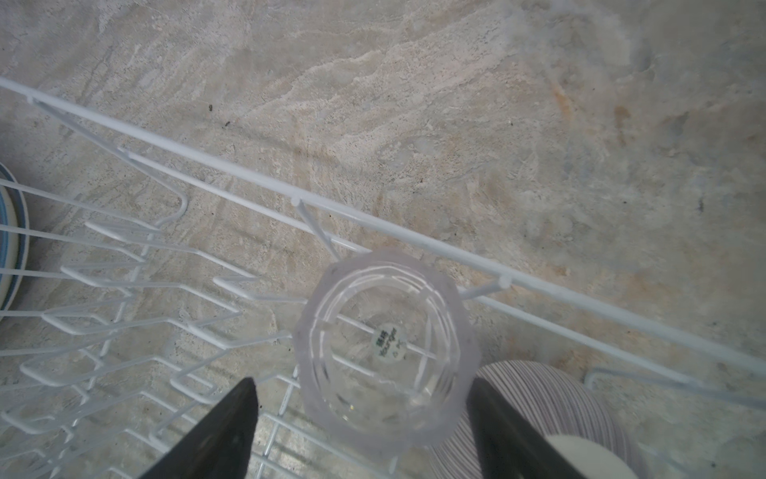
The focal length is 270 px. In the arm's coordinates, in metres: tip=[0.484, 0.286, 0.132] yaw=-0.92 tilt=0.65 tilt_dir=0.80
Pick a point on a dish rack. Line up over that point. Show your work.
Dish rack: pixel (65, 441)
Spot straight below the gripper: (376, 337)
Error right in the image ≈ -0.263 m
Error up in the image ≈ -0.084 m
Image right, in the arm's axes = (cos(yaw), sin(yaw)) = (cos(-0.92), sin(-0.92)) = (0.606, -0.796)
Image up, in the arm's axes = (-sin(yaw), cos(yaw)) = (0.796, 0.606)
Move = error right · image right + error up · image up = -0.263 · (0.606, -0.796) + (-0.084) · (0.796, 0.606) = (-0.226, 0.158) m
Goal = tip + move = (0.484, 0.286) + (-0.226, 0.158) = (0.258, 0.444) m
Length of the move = √((-0.226)² + 0.158²) = 0.276 m
Lined up to begin with (within 0.02 m)? 0.276 ≥ 0.02, so no
